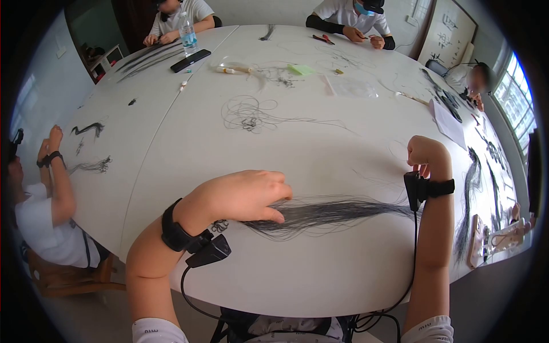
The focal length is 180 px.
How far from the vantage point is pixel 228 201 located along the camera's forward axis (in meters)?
0.183

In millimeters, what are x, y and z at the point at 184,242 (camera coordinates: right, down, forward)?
(-108, 84, 179)

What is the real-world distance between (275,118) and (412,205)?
1.105 feet

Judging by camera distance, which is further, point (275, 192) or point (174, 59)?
point (174, 59)

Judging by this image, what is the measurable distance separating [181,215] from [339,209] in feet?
0.811

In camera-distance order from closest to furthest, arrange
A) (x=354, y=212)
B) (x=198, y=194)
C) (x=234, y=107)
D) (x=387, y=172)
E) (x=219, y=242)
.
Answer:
(x=198, y=194)
(x=219, y=242)
(x=354, y=212)
(x=387, y=172)
(x=234, y=107)

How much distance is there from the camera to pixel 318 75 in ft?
1.488

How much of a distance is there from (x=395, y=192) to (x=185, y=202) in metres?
0.372

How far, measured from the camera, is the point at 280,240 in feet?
0.877

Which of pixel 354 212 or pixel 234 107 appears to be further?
pixel 234 107

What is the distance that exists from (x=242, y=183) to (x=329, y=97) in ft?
1.135

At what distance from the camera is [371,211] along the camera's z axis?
0.282m

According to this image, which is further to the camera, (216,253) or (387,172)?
(387,172)

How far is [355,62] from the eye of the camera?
1.797ft

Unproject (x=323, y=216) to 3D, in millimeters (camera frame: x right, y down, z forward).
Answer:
(83, 76, 282)

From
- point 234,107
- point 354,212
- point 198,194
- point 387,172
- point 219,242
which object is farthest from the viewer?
point 234,107

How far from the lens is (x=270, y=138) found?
34.7 cm

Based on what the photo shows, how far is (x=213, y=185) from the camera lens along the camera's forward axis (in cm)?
19.3

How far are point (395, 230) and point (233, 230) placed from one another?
295 mm

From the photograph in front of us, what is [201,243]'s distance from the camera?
0.200 meters

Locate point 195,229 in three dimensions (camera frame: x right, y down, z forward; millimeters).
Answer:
(-92, 67, 181)

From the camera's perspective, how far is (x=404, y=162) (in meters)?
0.328

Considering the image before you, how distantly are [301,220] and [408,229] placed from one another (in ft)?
0.716
